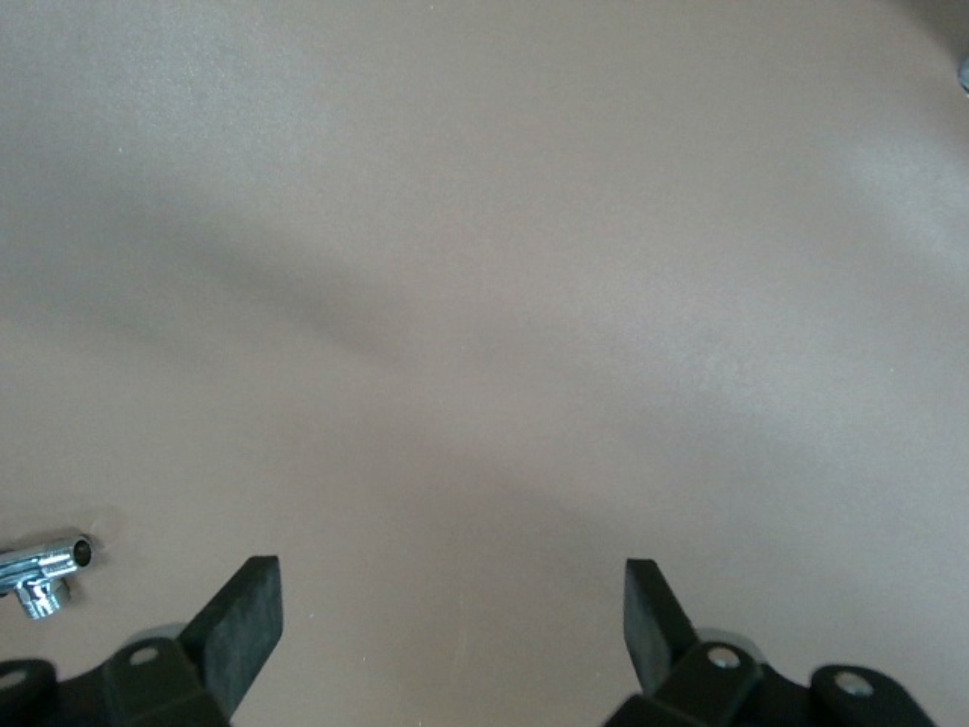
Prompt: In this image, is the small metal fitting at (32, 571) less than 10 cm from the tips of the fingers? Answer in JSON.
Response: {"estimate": false}

